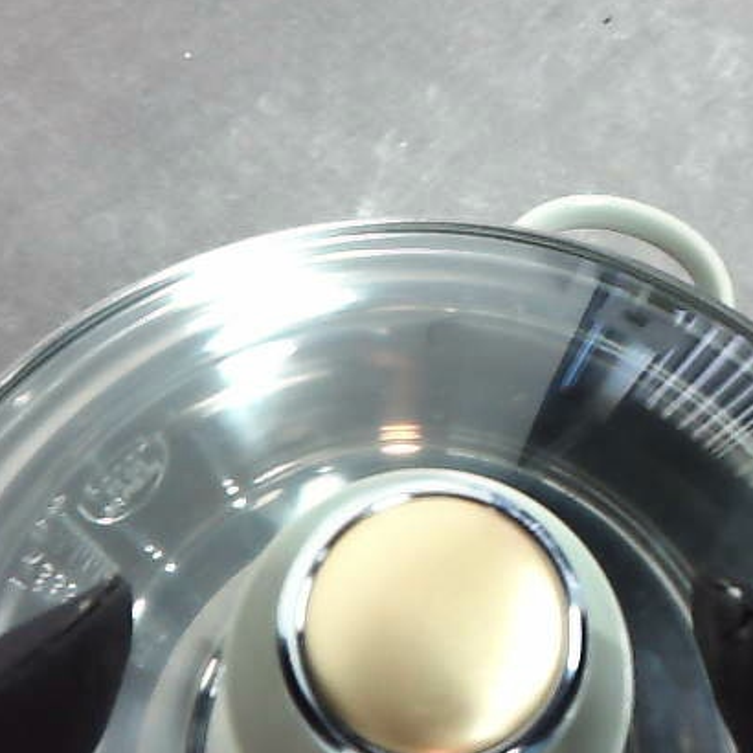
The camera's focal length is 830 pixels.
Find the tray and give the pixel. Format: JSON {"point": null}
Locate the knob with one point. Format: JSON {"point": [436, 640]}
